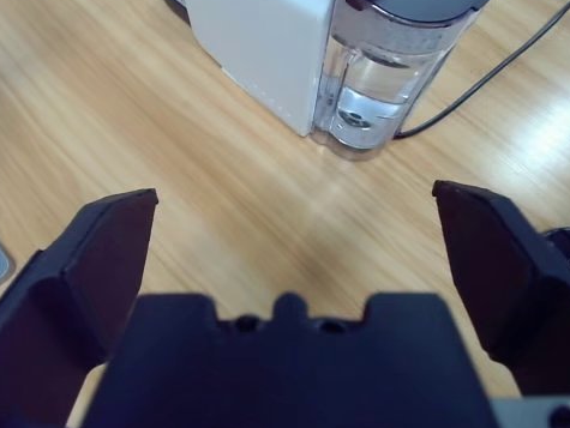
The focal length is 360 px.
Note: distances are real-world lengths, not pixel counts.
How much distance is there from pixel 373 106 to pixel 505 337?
229 mm

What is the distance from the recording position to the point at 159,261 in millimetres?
313

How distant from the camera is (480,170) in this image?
359mm

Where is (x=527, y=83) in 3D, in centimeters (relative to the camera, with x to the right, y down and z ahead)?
(27.8, -15.0, 40.2)

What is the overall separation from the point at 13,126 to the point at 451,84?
464 mm

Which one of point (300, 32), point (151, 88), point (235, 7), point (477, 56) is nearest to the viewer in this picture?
point (300, 32)

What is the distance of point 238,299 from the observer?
30.4cm

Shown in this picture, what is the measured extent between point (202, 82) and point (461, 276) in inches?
13.95

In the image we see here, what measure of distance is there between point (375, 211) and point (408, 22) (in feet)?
0.58

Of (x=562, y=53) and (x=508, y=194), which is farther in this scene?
(x=562, y=53)

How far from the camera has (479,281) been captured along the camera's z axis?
0.303ft

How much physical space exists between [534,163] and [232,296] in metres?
0.33

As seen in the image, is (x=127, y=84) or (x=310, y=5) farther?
(x=127, y=84)

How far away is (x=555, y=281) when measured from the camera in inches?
2.77

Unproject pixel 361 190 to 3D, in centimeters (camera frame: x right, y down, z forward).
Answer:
(7.5, -2.3, 34.6)

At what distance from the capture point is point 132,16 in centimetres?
41.4

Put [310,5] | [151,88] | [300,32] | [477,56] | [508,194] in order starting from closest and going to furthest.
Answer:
[310,5], [300,32], [508,194], [151,88], [477,56]

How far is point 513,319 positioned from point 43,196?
14.72 inches

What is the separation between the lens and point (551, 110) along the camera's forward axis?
0.39m

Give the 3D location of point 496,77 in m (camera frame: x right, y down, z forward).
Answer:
(0.242, -0.157, 0.403)

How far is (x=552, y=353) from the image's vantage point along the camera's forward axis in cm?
7.2

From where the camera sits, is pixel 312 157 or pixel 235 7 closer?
pixel 235 7

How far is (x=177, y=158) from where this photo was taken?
0.35 m
